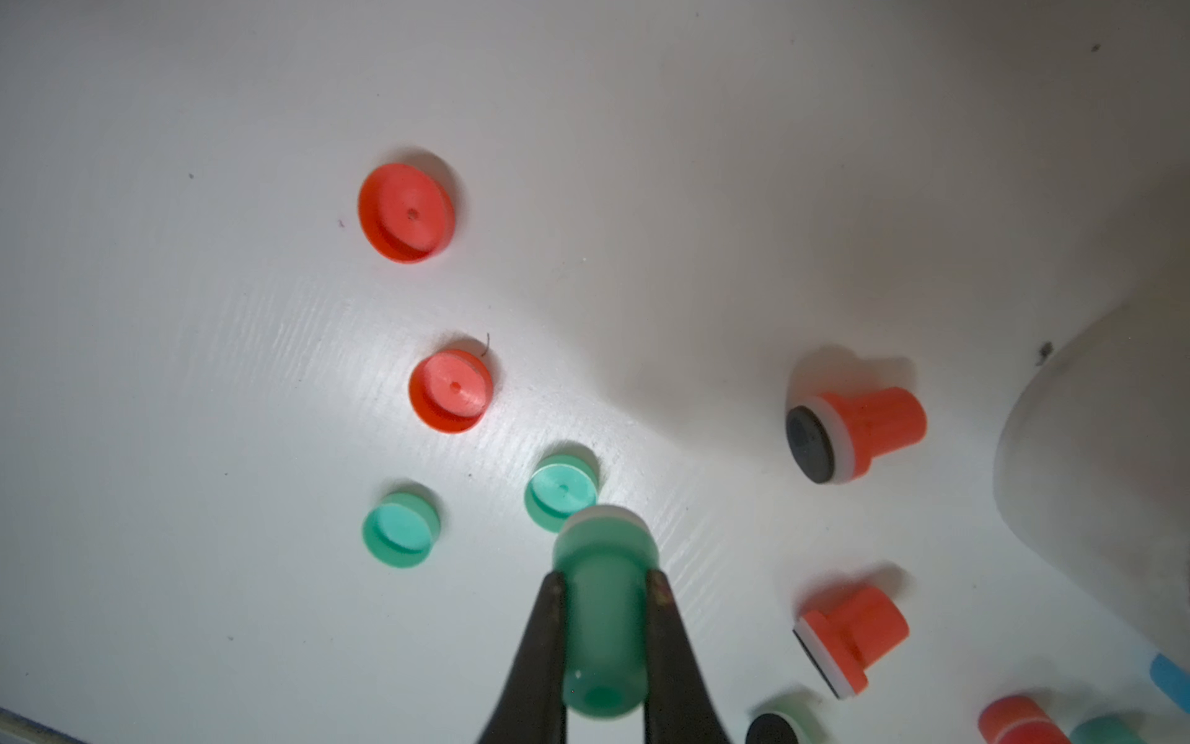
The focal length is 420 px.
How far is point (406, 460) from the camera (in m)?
0.151
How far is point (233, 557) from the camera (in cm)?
16.4
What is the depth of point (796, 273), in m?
0.132
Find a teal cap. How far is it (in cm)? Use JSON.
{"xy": [403, 525], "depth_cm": 15.7}
